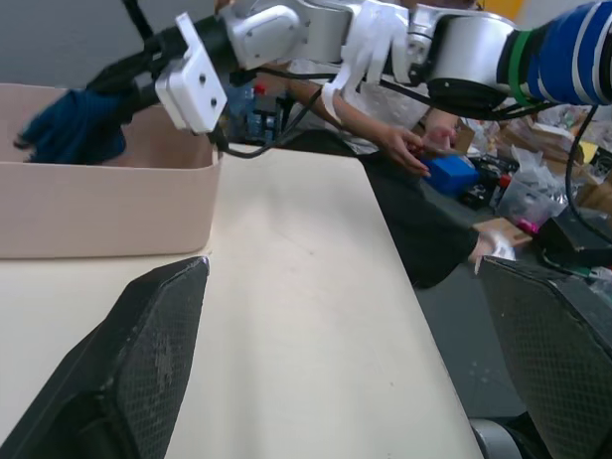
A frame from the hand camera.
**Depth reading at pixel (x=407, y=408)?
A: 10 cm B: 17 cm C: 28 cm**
C

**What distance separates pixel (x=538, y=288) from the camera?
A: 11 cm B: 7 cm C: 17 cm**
B

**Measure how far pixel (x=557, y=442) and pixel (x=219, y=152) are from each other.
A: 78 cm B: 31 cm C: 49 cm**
B

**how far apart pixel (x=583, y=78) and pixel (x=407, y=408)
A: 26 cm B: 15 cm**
A

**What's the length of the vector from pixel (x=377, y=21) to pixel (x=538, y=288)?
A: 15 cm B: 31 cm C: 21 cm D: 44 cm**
B

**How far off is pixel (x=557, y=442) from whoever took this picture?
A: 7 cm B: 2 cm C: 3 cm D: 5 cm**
A

